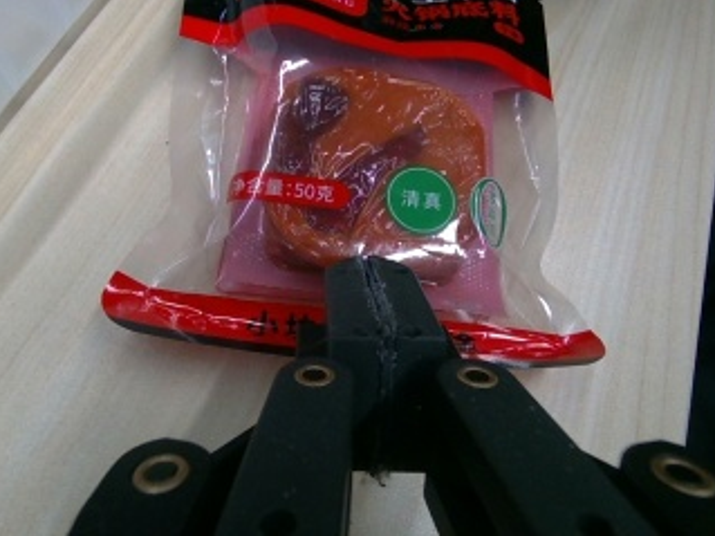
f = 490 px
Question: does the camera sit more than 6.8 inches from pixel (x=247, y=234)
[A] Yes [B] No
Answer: B

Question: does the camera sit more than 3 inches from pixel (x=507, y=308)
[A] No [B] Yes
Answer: B

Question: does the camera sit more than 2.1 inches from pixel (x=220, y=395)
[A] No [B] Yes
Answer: B

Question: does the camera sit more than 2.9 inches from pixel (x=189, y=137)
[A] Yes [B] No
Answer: A

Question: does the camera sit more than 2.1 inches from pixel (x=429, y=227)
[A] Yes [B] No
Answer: A

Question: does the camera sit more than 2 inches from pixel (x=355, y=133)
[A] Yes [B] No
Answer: A

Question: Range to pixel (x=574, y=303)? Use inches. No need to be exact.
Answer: 6 inches

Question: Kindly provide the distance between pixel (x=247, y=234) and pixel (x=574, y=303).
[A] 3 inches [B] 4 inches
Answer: B

